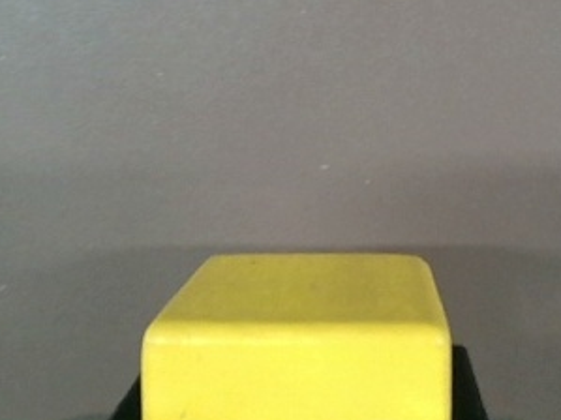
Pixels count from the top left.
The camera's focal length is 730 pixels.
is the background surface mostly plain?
Yes, it's mostly plain with a few small specks.
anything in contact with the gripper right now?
Can't tell from this view
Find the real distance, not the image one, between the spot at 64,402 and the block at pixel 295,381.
Roughly 13.4 cm
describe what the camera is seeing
A yellow block-like object with rounded edges sits at the bottom of the frame, with black parts at its sides, against a plain grey surface.
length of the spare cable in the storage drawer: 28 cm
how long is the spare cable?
The spare cable is 28 cm long.
